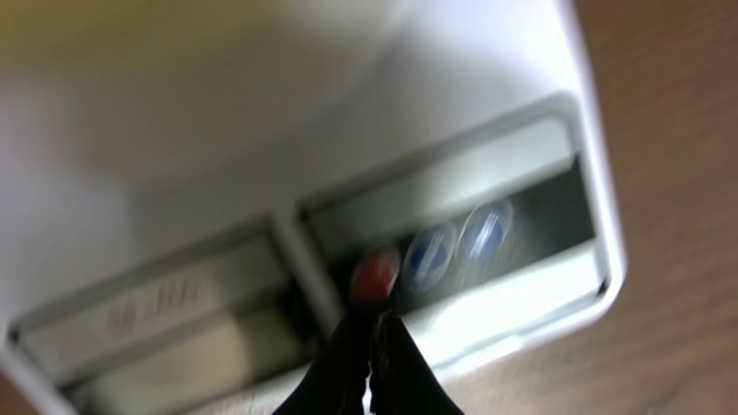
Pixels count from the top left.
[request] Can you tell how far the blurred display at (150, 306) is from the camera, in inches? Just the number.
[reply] 3
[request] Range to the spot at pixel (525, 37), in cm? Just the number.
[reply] 8
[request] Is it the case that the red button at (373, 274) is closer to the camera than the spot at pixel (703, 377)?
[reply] yes
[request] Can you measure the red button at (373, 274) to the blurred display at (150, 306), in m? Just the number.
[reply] 0.05
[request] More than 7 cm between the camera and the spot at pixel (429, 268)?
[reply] yes
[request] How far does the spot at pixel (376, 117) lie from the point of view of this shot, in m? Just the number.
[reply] 0.09
